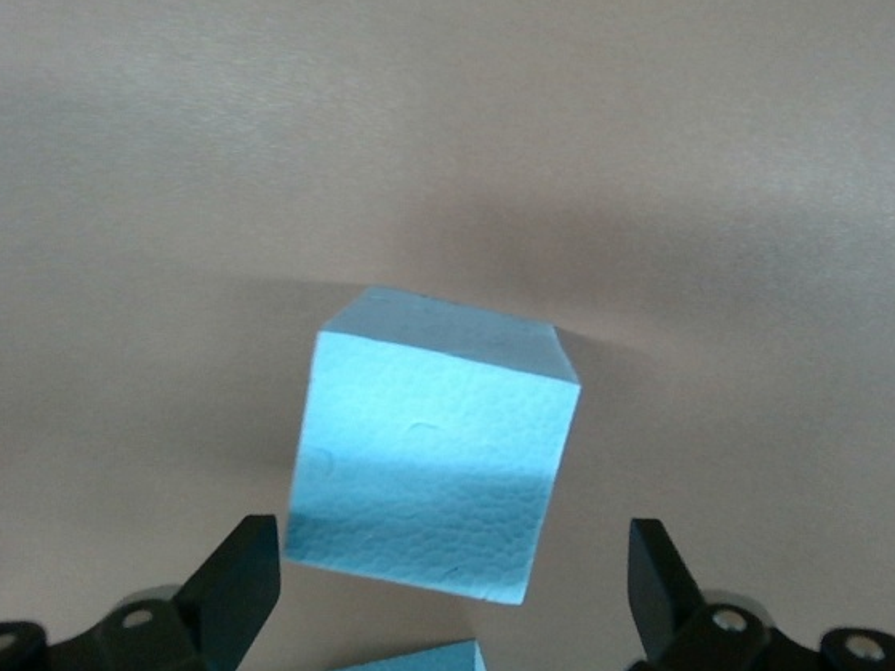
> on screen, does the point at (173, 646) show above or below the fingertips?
Below.
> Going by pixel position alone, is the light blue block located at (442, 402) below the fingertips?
No.
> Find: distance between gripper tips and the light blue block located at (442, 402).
Around 0.049 meters.
